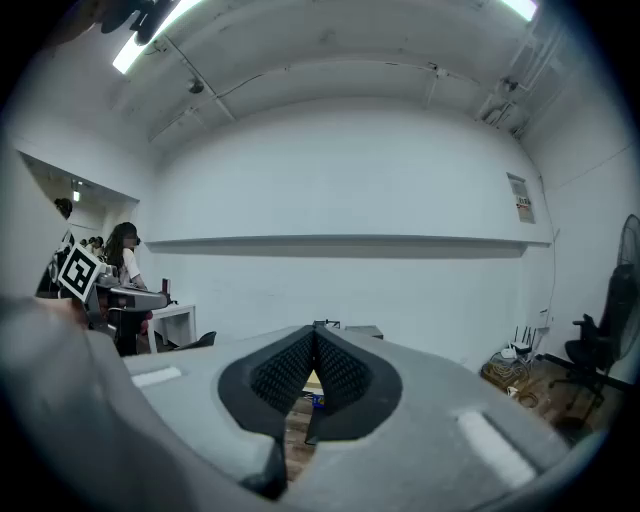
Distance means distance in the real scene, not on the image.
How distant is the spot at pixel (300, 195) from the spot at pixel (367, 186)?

51.9 cm.

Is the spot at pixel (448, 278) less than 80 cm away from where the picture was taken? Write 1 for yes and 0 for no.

0

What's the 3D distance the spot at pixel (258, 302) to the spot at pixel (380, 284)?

106.4 cm.

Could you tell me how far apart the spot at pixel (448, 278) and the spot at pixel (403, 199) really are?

76.9 cm.

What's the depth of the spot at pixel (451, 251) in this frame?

105.7 cm.

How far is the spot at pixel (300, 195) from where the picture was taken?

113.0 cm.

